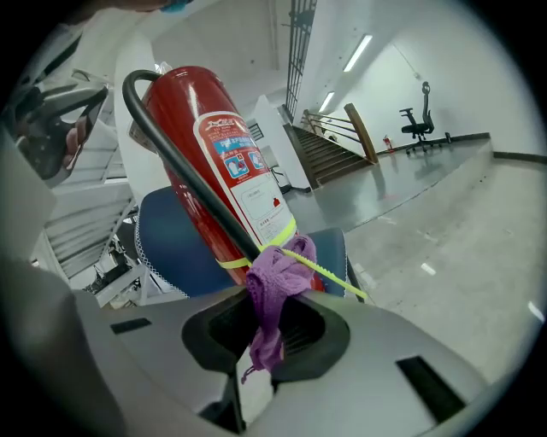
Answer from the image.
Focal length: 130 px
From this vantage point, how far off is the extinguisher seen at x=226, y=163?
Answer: About 11.0 centimetres.
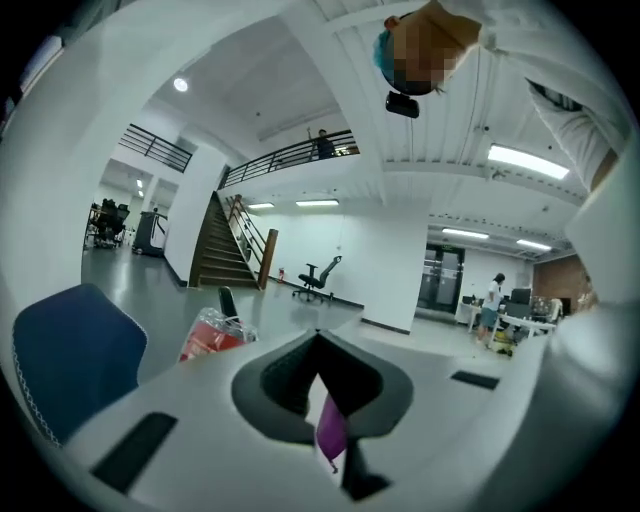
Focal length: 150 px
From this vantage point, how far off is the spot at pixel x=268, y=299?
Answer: About 228.1 centimetres.
